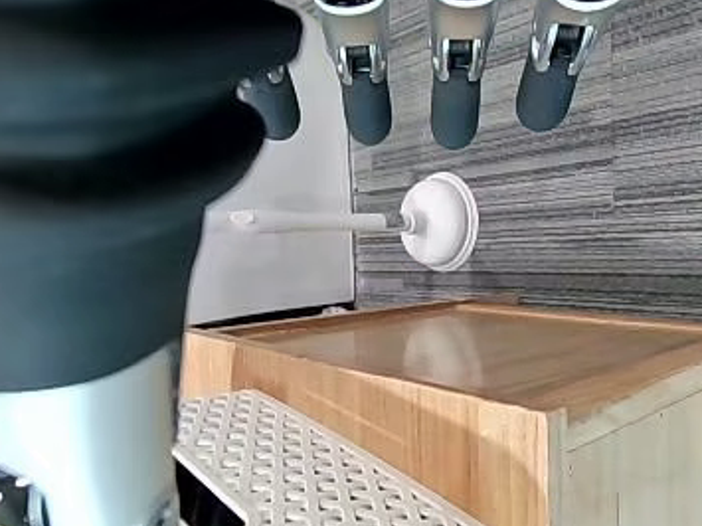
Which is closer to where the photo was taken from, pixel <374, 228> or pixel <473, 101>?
pixel <473, 101>
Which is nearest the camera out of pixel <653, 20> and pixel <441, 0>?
pixel <441, 0>
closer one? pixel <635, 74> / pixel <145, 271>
pixel <145, 271>
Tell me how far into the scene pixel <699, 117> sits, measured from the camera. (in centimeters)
57.8 cm
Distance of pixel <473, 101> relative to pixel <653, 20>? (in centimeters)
55.5 cm
